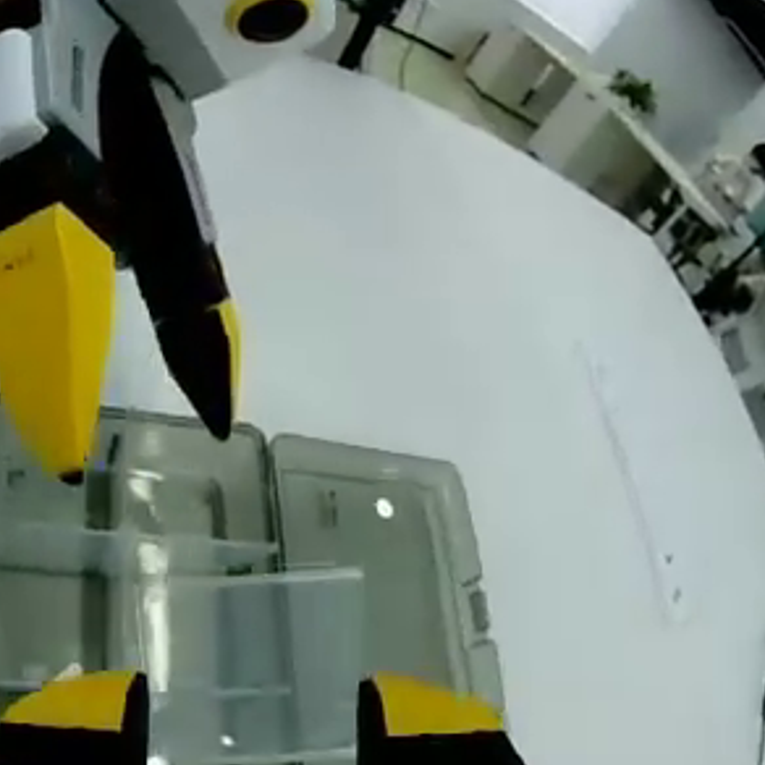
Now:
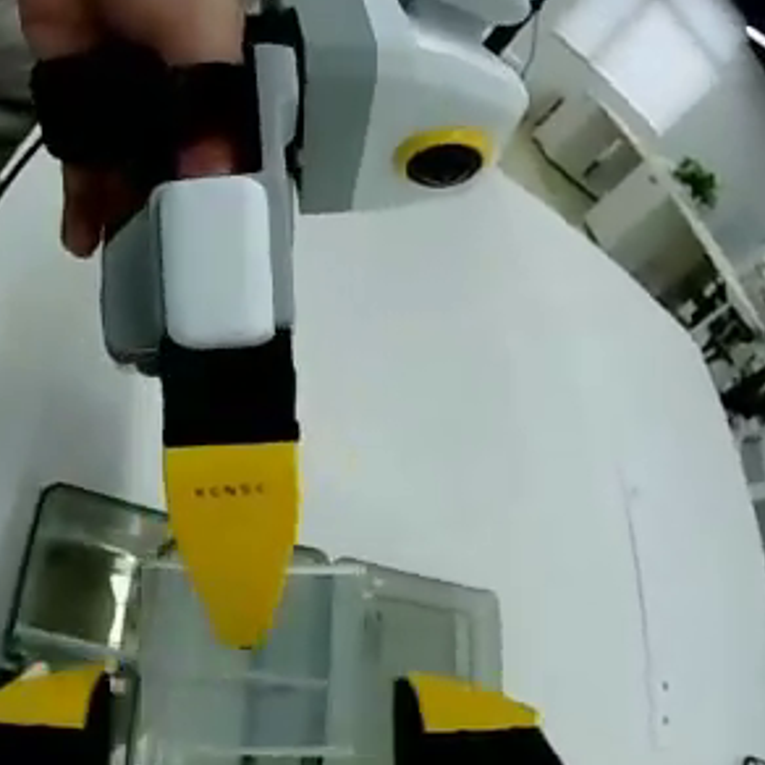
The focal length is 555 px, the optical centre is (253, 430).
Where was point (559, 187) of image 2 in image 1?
[497, 118]
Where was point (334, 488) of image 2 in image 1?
[274, 393]
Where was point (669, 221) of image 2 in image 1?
[613, 134]
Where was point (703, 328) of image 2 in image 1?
[665, 233]
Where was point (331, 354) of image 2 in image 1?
[256, 277]
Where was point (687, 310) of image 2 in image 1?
[647, 218]
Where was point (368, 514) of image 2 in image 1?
[312, 413]
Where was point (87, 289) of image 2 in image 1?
hidden
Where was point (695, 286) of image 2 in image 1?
[651, 195]
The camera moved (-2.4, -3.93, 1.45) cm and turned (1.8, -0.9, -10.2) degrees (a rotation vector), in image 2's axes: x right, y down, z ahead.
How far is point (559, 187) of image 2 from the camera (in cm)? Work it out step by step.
Same point in image 1: (497, 118)
Lens distortion: too large to triangulate
Estimated depth ≈ 346.3 cm
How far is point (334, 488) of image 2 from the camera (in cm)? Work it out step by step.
Same point in image 1: (274, 393)
Lens distortion: small
Corrected for the turn = (274, 393) rotated by (-1.8, 0.9, 10.2) degrees = (287, 415)
Parallax in y = 415 - 488 = -73 px
Pixels from centre = 415 - 430 = -15 px
Depth = (focal length · move down - pixels from centre · move ahead) / parallax = (555 · (-3.93) - (-15) · 1.45) / (-73) = (-2181.15 - (-21.75)) / (-73) = -2159.4 / (-73) = 29.6 cm
